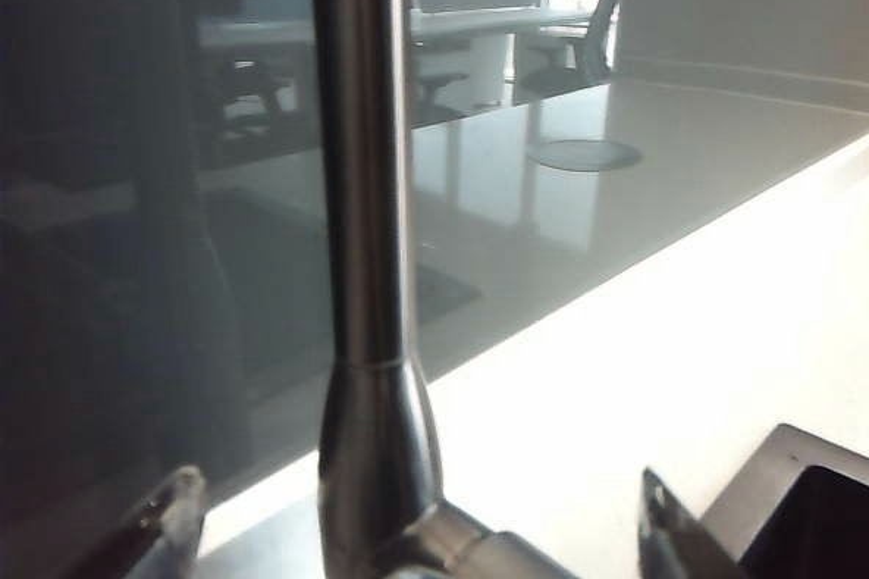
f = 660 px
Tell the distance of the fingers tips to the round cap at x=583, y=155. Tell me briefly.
Approximately 328 millimeters.
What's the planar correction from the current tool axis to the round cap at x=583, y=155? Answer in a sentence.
Move 68 millimeters to the right and 78 millimeters down.
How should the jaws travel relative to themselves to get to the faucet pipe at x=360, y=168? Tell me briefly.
23 millimeters to the left, 9 millimeters up and 94 millimeters forward.
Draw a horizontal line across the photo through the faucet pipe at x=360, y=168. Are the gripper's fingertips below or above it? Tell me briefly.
In the photo, the gripper's fingertips are below the faucet pipe at x=360, y=168.
